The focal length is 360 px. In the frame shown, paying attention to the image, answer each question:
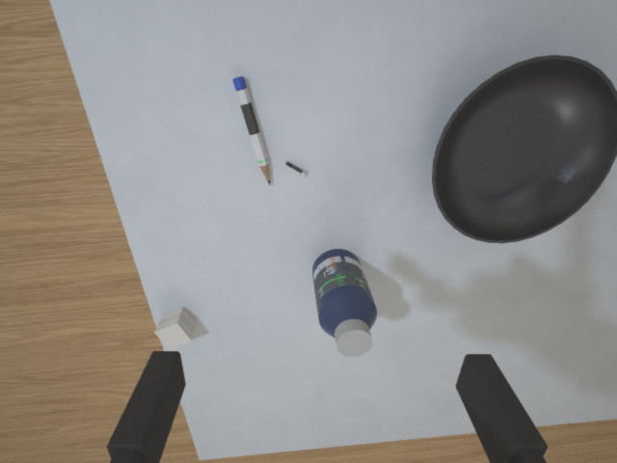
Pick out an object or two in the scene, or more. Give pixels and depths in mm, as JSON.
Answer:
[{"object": "bottle", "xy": [344, 301], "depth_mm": 310}, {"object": "bowl", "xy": [526, 149], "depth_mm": 340}, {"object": "pencil", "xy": [252, 124], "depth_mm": 308}, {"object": "block", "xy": [175, 328], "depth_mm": 381}, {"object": "bolt", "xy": [295, 168], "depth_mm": 333}]

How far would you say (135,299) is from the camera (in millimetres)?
1116

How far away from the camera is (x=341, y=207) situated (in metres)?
0.360

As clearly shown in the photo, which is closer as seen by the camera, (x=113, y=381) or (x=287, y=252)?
(x=287, y=252)

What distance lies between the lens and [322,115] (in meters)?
0.318

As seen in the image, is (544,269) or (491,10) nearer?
(491,10)

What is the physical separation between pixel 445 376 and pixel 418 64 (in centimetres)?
39.4

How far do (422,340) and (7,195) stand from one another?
3.529 ft

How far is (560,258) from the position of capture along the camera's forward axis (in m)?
0.407

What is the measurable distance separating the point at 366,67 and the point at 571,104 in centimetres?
18.3

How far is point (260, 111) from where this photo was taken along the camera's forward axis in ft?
1.025

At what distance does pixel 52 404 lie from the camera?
4.273 feet

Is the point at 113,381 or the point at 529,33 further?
the point at 113,381

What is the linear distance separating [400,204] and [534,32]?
0.180 metres

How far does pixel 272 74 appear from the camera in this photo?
0.300m

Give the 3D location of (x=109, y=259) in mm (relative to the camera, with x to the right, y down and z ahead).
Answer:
(-580, 83, 1047)

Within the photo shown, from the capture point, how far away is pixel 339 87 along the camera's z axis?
1.010 feet

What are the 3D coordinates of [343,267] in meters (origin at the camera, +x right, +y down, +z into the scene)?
(0.034, 0.035, 0.349)
